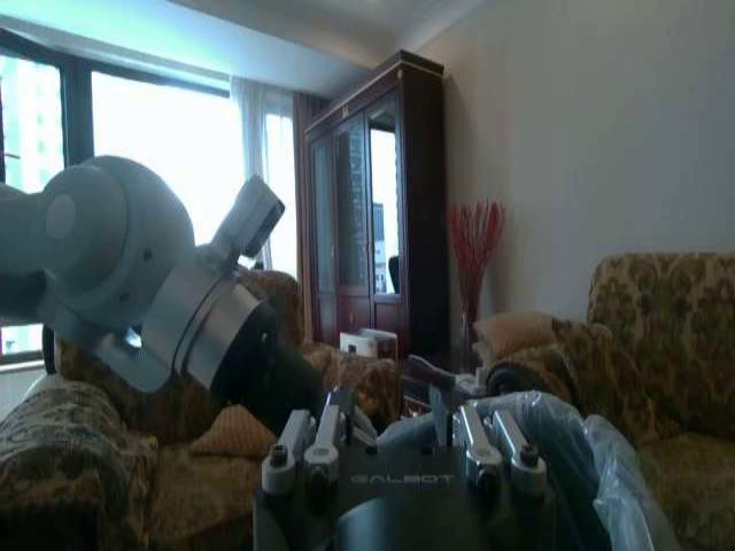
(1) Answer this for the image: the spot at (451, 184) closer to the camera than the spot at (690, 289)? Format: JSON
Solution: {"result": false}
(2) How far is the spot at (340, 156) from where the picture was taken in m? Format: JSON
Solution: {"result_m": 3.41}
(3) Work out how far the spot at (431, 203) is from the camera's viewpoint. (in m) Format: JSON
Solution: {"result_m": 2.75}
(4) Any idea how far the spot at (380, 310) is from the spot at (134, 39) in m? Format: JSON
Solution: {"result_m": 2.51}
